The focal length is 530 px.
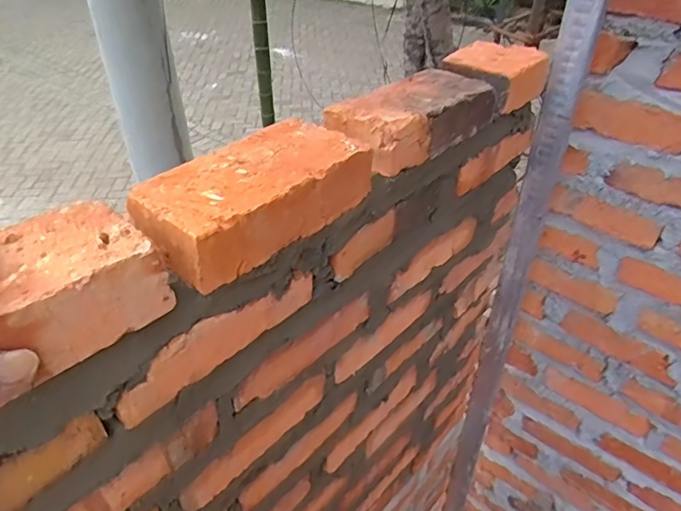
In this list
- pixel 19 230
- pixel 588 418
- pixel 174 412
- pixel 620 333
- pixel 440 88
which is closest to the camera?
pixel 19 230

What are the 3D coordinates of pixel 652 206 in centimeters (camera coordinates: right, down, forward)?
(35.3, -5.6, 59.7)

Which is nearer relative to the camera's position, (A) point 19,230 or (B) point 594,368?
(A) point 19,230

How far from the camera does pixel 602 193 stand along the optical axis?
63.0cm

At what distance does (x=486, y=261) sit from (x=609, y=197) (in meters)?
0.161

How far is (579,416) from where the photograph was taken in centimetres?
80.8

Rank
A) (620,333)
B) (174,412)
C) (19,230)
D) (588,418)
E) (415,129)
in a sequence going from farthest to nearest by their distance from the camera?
1. (588,418)
2. (620,333)
3. (415,129)
4. (174,412)
5. (19,230)

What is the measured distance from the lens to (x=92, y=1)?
5.325 ft

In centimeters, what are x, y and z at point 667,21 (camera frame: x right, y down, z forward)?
(31.5, -22.6, 50.8)

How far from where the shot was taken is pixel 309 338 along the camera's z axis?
1.388ft

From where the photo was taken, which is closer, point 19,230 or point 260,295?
point 19,230

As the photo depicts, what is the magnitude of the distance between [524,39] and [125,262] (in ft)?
1.607

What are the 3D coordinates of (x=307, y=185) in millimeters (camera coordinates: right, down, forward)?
(-21, -45, 340)

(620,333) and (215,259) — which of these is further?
(620,333)

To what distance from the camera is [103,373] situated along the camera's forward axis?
0.914 ft

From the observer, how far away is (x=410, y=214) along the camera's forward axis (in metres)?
0.463

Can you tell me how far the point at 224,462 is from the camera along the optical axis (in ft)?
1.324

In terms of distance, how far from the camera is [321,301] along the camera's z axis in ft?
1.360

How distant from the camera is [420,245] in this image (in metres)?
0.507

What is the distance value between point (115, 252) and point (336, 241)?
0.549ft

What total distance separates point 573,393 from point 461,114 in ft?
1.738

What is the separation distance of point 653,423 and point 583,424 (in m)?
0.106

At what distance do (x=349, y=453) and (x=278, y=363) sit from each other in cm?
22.5
